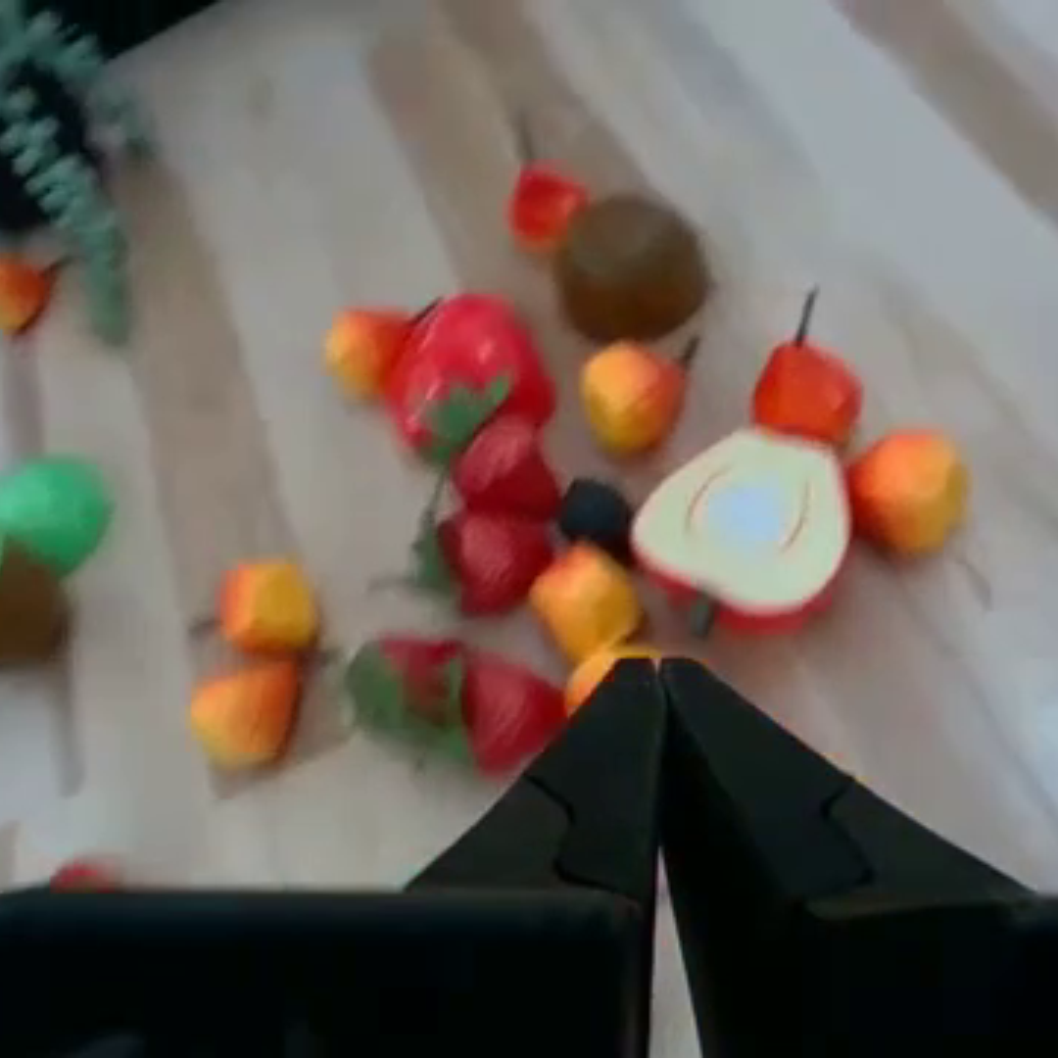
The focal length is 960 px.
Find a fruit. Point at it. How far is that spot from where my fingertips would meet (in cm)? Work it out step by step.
Where the fingertips would meet: pixel (663, 696), depth ≈ 10.9 cm
Fruit: pixel (909, 483), depth ≈ 24.3 cm
Forward = object depth - fingertip depth = 24.3 - 10.9 = 13.4 cm
Right of the fingertips ≈ 7.6 cm
Down from the fingertips ≈ -3.1 cm
Distance = √(forward² + right² + down²) = √(13.4² + 7.6² + (-3.1)²) = 15.7 cm
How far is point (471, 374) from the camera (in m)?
0.305
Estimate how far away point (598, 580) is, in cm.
25.9
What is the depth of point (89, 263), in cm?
40.6
